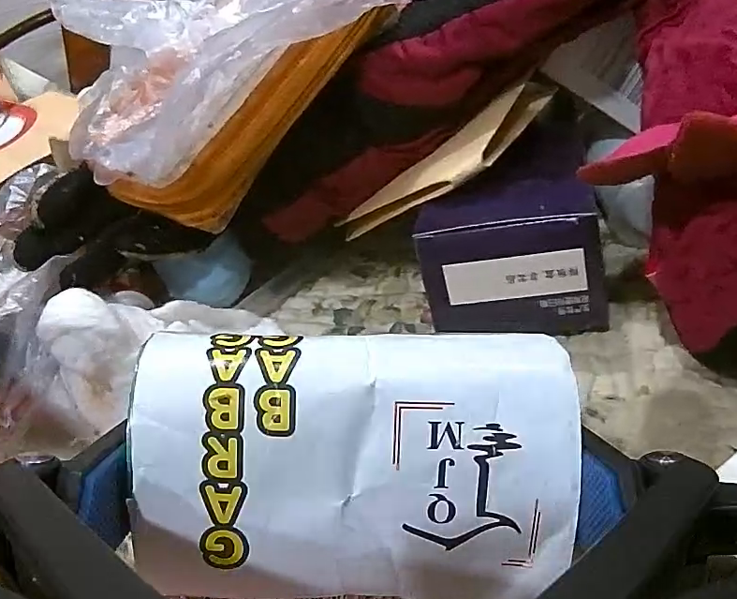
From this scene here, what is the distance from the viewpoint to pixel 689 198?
0.176 metres

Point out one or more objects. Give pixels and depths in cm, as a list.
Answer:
- white roll (352,462): 10.9 cm

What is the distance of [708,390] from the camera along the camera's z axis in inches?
7.61

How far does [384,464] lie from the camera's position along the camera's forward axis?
0.359ft

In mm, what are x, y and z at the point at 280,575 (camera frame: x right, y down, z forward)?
(-14, 45, 108)

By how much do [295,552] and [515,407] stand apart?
4.2 centimetres

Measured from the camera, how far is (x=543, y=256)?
216 millimetres

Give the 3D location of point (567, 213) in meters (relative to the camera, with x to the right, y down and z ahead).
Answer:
(0.061, -0.026, 0.210)

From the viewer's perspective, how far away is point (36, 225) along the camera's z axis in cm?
24.6

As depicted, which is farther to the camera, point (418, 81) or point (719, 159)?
point (418, 81)

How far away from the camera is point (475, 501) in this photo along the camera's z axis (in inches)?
4.27

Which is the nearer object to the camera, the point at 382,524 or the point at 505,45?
the point at 382,524

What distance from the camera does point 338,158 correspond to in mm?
256

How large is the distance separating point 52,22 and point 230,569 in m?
1.676

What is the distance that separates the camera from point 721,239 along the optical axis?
165mm

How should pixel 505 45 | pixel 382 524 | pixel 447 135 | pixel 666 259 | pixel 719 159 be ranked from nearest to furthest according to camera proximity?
1. pixel 382 524
2. pixel 719 159
3. pixel 666 259
4. pixel 505 45
5. pixel 447 135

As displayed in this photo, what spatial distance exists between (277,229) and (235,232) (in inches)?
1.02

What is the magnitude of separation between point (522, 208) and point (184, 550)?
15.2cm
